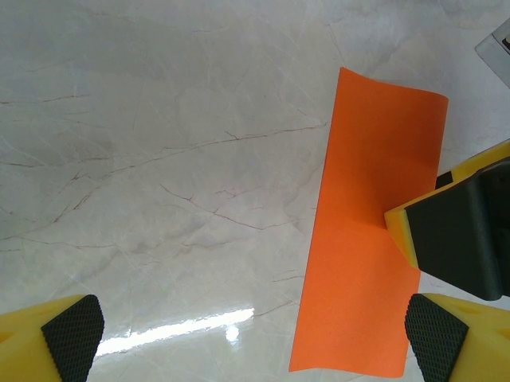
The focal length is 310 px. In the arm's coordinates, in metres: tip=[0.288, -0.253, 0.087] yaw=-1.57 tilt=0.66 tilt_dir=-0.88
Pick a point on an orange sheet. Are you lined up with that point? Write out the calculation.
Orange sheet: at (386, 126)
Spot straight below the gripper: (179, 258)
Gap right in the picture ≈ 0.143 m
Gap up in the picture ≈ 0.073 m
Picture right, in the arm's axes = (cos(yaw), sin(yaw)) = (cos(-1.57), sin(-1.57)) = (0.001, -1.000)
Picture up, in the arm's axes = (-sin(yaw), cos(yaw)) = (1.000, 0.001)
Move = gap right · picture right + gap up · picture up = 0.143 · (0.001, -1.000) + 0.073 · (1.000, 0.001) = (0.073, -0.143) m
Goal = tip + move = (0.288, -0.253) + (0.073, -0.143) = (0.361, -0.396) m
Distance to move = √(0.073² + (-0.143)²) = 0.161 m
Lined up (within 0.02 m)? 0.161 ≥ 0.02, so no
